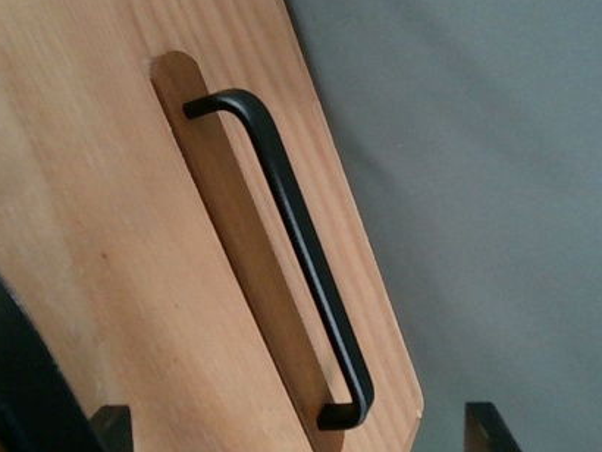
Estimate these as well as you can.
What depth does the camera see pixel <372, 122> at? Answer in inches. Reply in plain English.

The camera is 13.6 inches from pixel <372, 122>.

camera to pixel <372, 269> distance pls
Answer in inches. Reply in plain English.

It's 14.8 inches away.

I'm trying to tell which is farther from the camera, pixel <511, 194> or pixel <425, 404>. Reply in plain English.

That would be pixel <425, 404>.

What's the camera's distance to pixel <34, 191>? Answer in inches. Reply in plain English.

It's roughly 6.2 inches from the lens.

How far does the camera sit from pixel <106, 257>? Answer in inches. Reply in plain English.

6.9 inches from the camera.

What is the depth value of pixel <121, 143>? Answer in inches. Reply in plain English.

It's about 7.5 inches away.

